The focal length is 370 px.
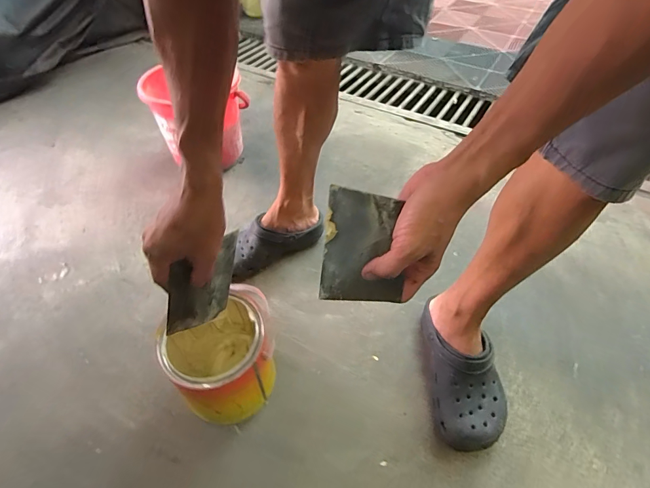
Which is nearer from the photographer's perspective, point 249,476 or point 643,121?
point 643,121

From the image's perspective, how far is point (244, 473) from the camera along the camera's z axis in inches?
22.13

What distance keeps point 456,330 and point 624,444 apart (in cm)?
30.7

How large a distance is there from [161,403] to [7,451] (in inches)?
9.27

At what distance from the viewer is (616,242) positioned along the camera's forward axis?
88.8cm

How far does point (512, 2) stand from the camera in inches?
74.87

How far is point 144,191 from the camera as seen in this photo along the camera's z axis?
0.96 metres

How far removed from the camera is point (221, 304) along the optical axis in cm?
51.8

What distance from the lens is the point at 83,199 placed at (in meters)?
0.94

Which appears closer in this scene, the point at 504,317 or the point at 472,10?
the point at 504,317

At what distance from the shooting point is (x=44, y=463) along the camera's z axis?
556 millimetres

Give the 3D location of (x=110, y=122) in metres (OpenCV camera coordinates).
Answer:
(-0.697, -0.394, 1.168)

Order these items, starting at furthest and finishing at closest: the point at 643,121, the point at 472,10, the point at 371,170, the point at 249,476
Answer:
the point at 472,10 > the point at 371,170 > the point at 249,476 > the point at 643,121

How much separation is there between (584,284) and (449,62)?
108.0 cm

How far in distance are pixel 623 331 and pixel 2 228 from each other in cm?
138.3

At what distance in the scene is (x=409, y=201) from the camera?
344 mm

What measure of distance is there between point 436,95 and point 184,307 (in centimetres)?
126.7

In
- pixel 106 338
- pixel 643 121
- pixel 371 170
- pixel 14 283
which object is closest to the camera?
pixel 643 121

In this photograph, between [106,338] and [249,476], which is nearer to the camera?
[249,476]

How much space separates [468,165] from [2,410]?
799mm

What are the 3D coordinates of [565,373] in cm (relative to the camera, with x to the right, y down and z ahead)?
(42.8, 23.1, 67.9)

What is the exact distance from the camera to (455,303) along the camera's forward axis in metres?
0.63

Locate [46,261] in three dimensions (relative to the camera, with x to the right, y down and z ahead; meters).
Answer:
(-0.632, 0.039, 0.810)
